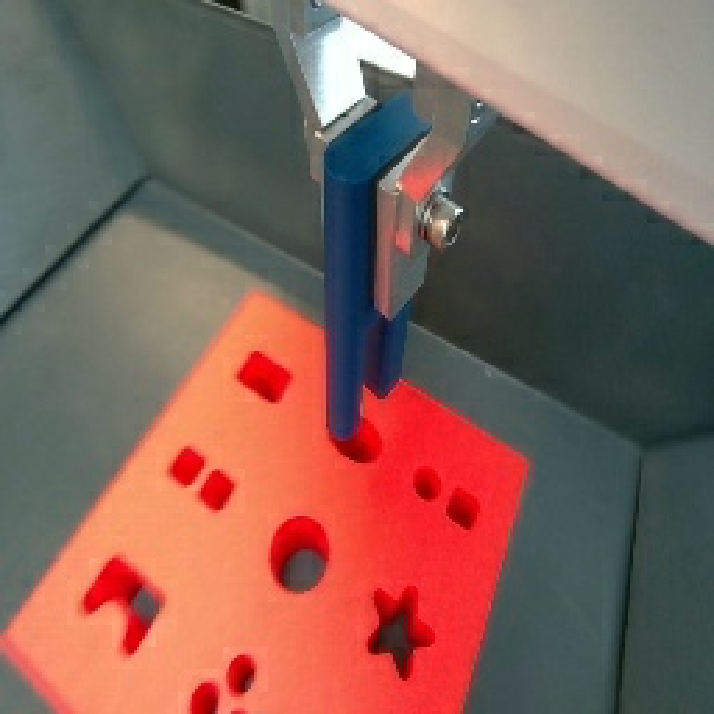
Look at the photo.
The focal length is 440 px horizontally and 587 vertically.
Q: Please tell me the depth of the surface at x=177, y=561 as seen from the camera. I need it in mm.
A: 255 millimeters
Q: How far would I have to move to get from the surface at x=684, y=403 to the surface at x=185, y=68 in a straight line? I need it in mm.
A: 455 millimeters
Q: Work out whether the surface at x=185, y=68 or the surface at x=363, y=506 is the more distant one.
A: the surface at x=185, y=68
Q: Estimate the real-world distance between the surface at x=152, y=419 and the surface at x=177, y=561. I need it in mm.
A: 125 millimeters
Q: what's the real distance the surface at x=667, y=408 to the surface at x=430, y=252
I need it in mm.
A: 204 millimeters
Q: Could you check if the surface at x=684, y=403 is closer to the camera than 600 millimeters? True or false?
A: true
